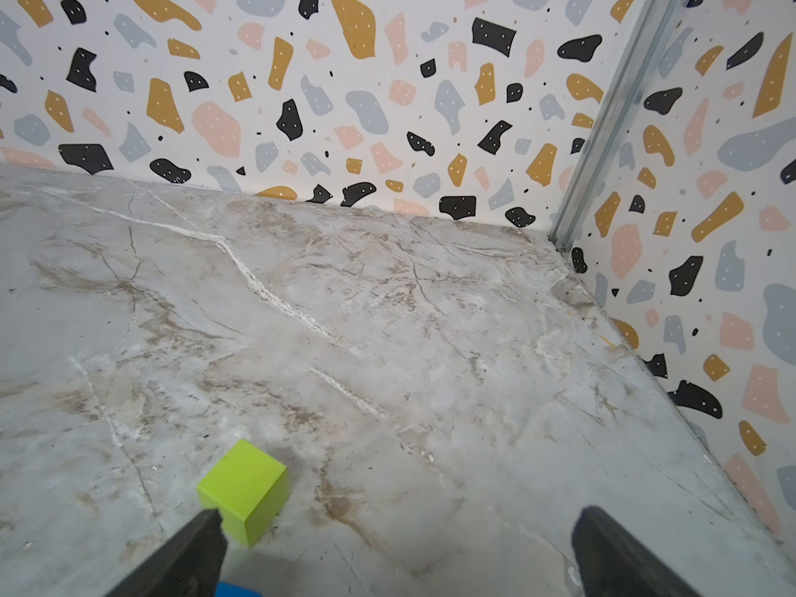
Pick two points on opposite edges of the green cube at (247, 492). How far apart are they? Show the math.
True size ≈ 3.7 cm
Opposite edges: (214, 466), (275, 515)
Size in the image = √((275 - 214)² + (515 - 466)²) = 78 px
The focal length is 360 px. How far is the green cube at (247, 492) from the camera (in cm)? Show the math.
Depth = focal length · true size / size in the image = 360 · 3.7 / 78 = 17.1 cm
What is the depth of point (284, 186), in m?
0.510
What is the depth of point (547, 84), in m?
0.456
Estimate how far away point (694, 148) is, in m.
0.375
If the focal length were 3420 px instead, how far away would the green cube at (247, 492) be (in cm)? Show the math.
Depth = focal length · true size / size in the image = 3420 · 3.7 / 78 = 162.2 cm
